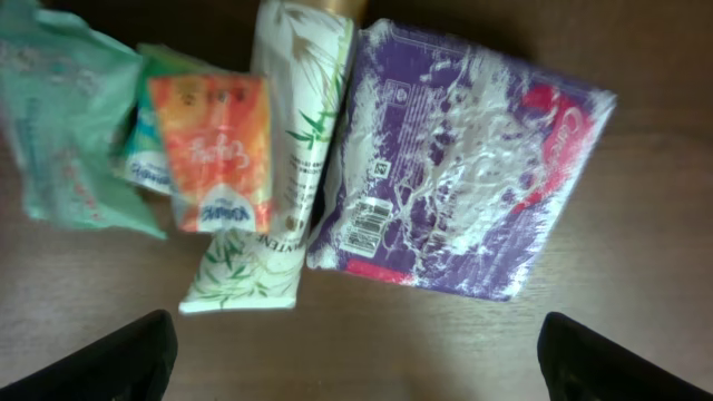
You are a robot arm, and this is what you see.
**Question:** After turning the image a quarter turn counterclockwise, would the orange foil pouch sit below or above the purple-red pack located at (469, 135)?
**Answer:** below

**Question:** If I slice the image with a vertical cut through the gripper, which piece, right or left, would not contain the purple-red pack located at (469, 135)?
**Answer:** left

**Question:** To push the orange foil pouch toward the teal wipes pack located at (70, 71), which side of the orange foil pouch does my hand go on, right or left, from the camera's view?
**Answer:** right

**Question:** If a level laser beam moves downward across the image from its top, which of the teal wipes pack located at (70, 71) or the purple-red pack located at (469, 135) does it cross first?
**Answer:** the teal wipes pack

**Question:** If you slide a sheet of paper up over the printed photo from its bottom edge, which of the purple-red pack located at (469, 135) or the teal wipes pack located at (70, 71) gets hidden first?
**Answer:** the purple-red pack

